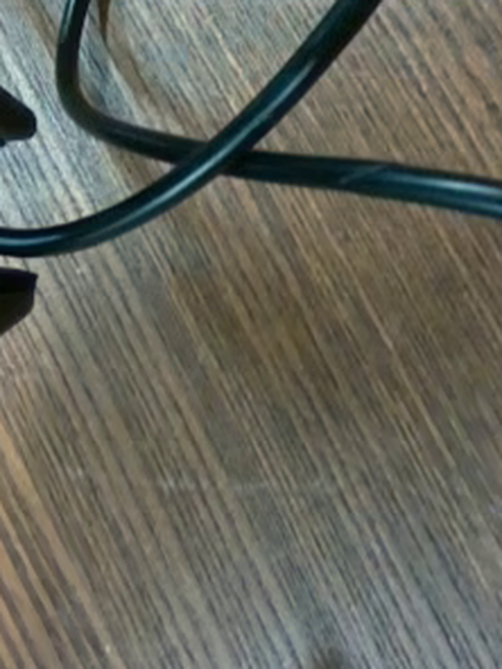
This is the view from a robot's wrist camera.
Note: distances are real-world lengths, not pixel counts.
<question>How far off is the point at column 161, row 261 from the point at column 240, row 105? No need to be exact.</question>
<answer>3 cm</answer>
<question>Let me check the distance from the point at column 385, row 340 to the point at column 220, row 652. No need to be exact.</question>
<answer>6 cm</answer>
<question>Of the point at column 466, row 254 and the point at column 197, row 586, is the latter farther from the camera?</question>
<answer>yes</answer>
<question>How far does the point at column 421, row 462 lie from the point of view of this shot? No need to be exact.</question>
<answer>11 cm</answer>
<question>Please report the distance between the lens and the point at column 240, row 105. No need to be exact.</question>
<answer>11 cm</answer>
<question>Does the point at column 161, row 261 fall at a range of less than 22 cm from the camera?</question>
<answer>yes</answer>
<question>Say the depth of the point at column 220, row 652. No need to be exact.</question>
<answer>12 cm</answer>
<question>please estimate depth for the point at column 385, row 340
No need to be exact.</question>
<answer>11 cm</answer>
